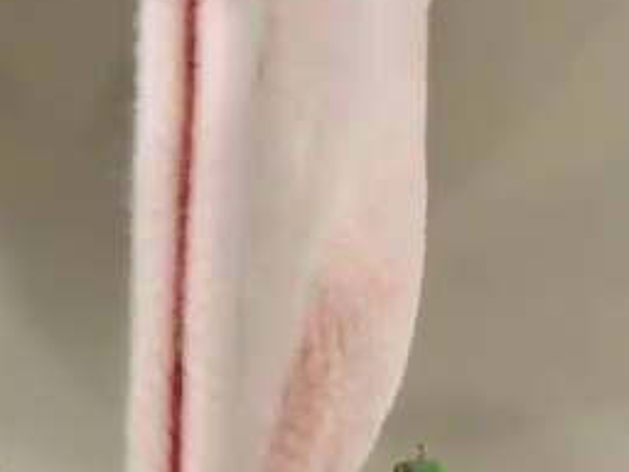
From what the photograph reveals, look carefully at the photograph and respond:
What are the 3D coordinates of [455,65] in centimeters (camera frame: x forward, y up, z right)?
(53.7, 10.4, 8.8)

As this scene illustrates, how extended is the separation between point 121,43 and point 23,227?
14.3 cm

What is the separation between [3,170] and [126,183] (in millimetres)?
88

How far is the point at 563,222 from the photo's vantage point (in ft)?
1.791

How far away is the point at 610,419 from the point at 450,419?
10.8cm

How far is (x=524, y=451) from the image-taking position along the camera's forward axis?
57.1cm

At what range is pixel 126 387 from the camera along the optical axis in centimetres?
59.1

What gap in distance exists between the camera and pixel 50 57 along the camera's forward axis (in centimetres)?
56.1

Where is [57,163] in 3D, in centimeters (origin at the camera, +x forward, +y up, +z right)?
(57.1, 4.9, -16.9)

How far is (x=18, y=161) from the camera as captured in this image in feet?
1.883

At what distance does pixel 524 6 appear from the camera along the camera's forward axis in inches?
20.78

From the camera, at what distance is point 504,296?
21.92 inches

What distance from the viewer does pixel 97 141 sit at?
0.567m

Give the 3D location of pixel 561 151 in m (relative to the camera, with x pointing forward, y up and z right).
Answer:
(0.539, 0.052, 0.154)

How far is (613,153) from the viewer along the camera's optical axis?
536mm
